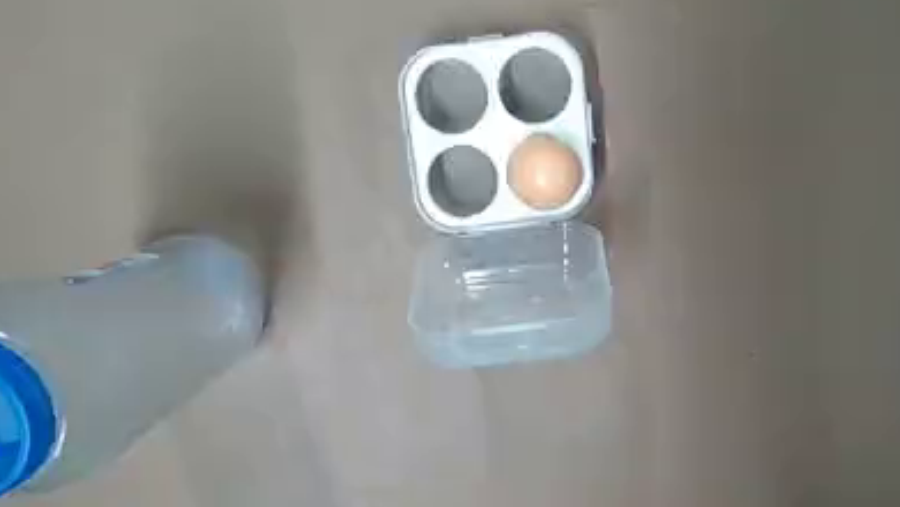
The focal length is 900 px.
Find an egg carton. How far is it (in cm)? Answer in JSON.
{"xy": [475, 93], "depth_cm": 50.3}
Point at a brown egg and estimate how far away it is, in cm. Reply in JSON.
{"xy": [546, 171], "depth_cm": 47.9}
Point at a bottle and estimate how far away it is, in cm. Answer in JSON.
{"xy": [35, 379], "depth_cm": 33.0}
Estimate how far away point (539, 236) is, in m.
0.51
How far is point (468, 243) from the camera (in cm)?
52.5
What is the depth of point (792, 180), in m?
0.53
